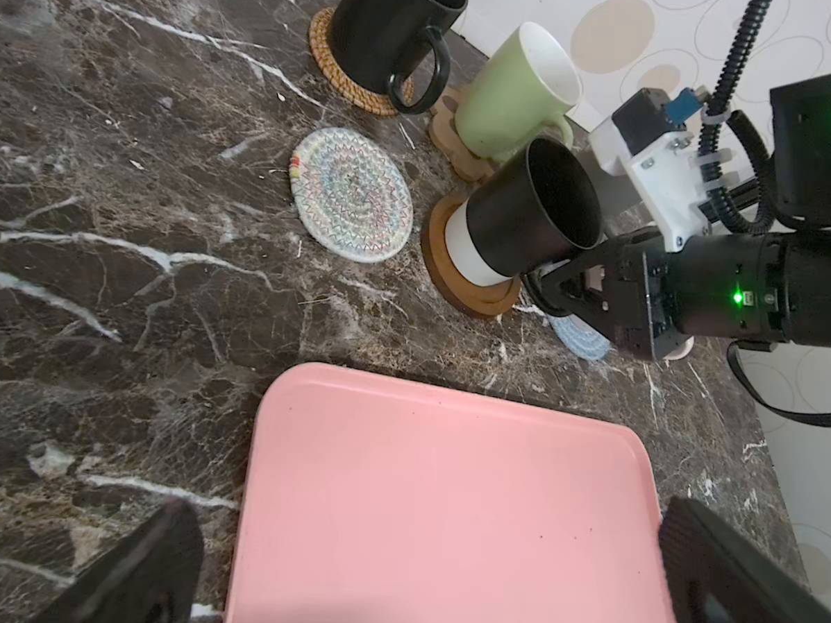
To bring the tool in line with the wooden disc at x=473, y=297, nudge it right.
The Euclidean distance from the gripper fingertips to the black cup at x=521, y=216 is 25.6 centimeters.
In this image, the depth of the wooden disc at x=473, y=297 is roughly 39.0 centimeters.
